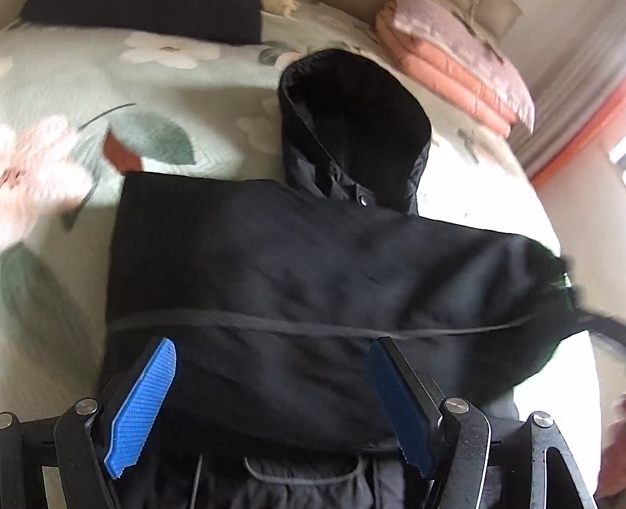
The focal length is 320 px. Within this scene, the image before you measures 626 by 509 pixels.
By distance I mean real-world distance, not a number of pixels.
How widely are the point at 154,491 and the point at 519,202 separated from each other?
1.076 m

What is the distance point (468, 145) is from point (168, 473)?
1011 mm

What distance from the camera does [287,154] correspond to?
15.27 inches

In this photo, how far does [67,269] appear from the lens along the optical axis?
219 mm

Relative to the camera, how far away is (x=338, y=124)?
45.2 cm

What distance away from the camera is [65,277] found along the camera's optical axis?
21.5cm

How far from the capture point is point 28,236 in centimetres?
21.0

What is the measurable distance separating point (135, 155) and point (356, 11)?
1.355 m

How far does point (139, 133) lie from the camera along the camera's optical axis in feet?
1.082

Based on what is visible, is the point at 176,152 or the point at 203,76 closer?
the point at 176,152

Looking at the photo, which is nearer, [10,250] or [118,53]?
[10,250]

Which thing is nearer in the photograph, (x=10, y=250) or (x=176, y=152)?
(x=10, y=250)

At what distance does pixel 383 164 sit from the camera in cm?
42.8

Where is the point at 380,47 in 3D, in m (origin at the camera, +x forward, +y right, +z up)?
(1.040, 0.288, 0.799)

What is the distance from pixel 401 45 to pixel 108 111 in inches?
39.15

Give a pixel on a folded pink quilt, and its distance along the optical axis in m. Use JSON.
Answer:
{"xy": [453, 56], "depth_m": 0.882}

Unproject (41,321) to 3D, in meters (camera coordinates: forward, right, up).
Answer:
(0.187, -0.220, -0.056)

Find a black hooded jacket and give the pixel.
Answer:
(281, 275)

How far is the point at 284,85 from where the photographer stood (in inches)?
15.26
